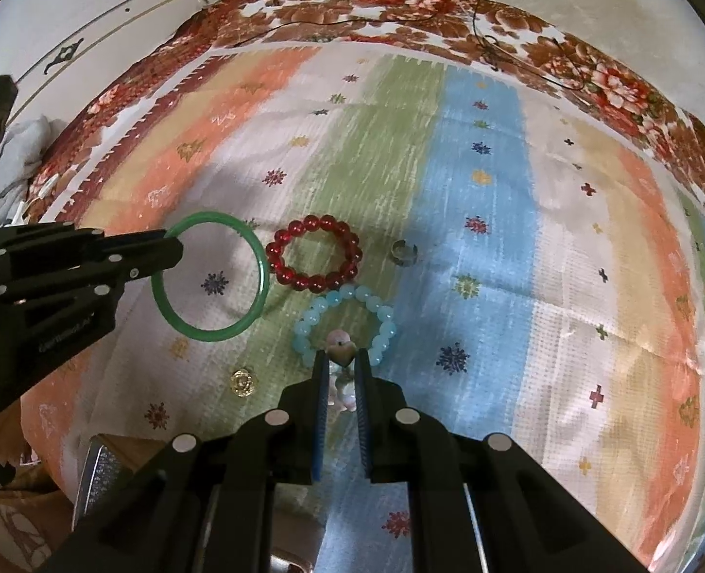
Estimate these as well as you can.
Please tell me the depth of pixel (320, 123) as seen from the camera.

~30.6 centimeters.

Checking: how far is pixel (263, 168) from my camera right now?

~27.6 centimeters.

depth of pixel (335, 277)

~22.1 centimeters.

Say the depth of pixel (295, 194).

~26.0 centimeters.

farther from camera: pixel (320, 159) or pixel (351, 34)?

Pixel (351, 34).

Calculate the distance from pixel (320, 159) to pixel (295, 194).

~5.2 centimeters.

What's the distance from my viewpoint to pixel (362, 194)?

~25.8 centimeters.

